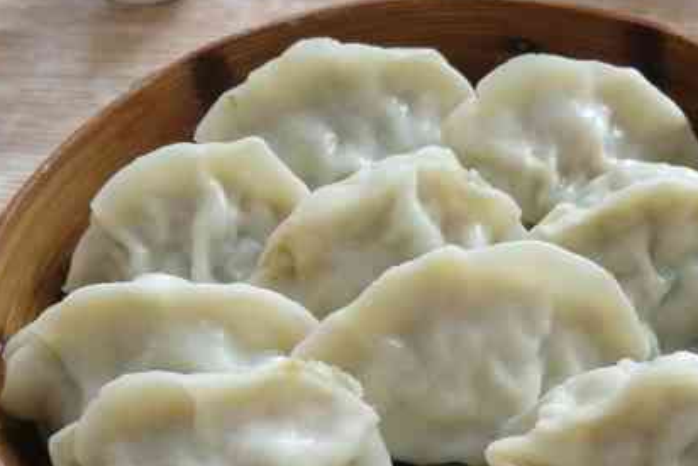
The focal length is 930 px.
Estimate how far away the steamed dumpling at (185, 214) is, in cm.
25.5
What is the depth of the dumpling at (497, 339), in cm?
22.4
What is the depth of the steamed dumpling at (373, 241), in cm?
24.8
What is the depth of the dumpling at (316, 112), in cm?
28.0
